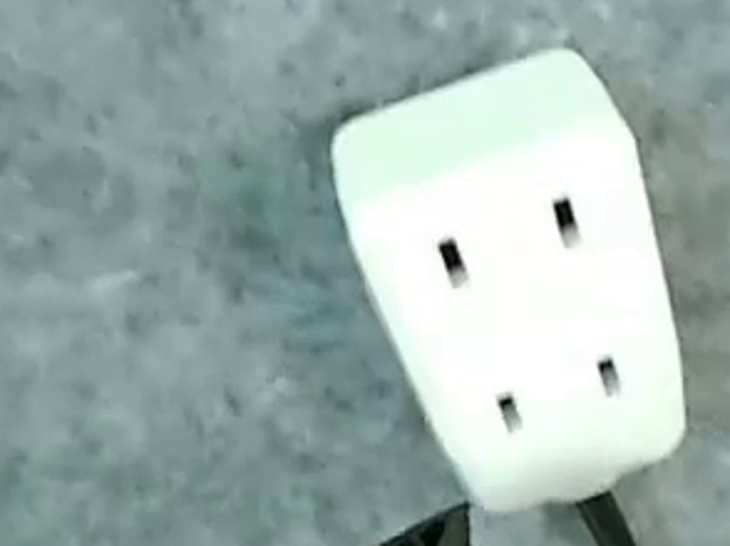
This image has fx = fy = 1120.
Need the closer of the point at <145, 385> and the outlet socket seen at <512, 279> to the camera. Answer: outlet socket seen at <512, 279>
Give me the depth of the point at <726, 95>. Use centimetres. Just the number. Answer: 12.9
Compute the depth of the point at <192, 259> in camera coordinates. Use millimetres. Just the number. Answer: 132
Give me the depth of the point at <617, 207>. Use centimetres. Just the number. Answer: 11.0
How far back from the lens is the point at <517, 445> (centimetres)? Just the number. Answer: 12.2
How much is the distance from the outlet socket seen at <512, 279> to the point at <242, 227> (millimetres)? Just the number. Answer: 35
